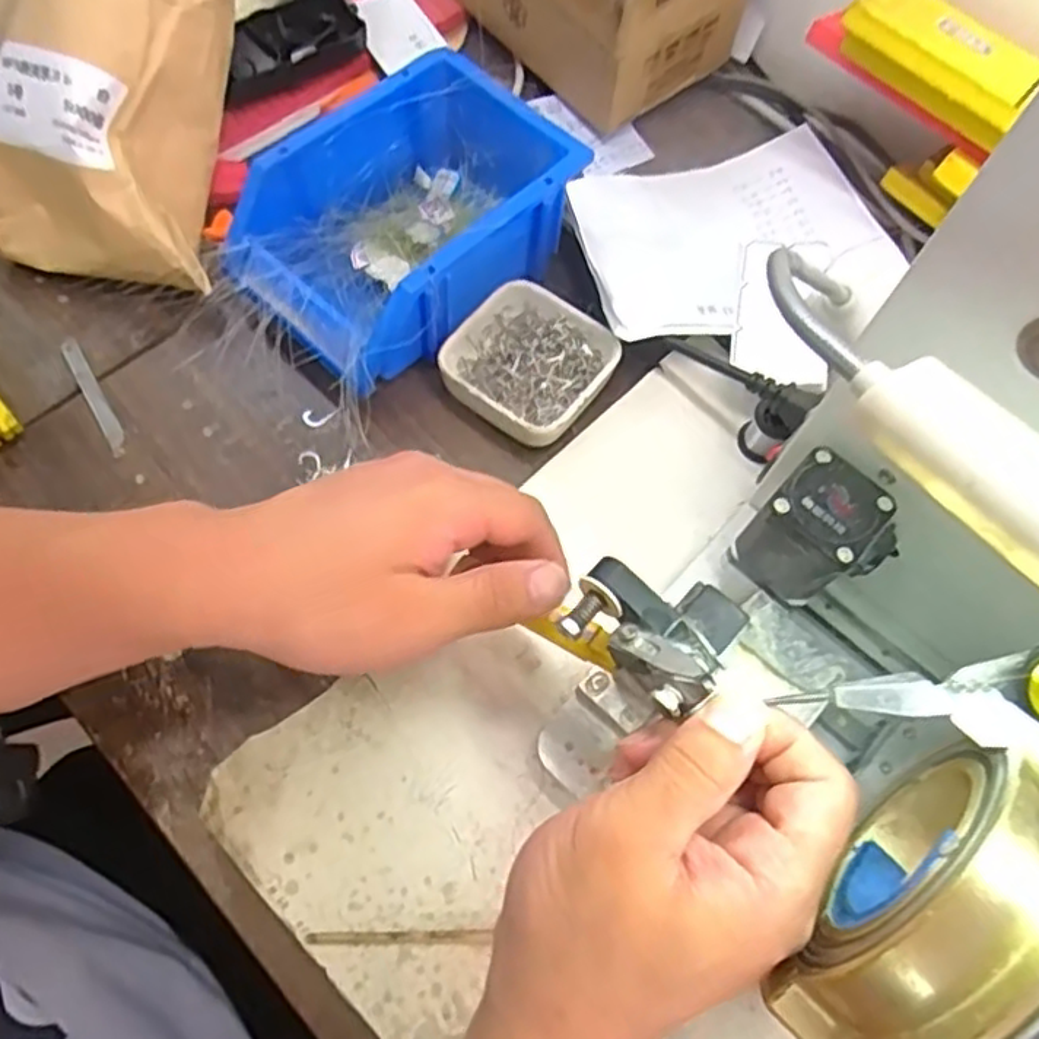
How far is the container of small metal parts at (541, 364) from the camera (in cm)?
46.3
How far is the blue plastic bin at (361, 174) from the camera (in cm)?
47.0
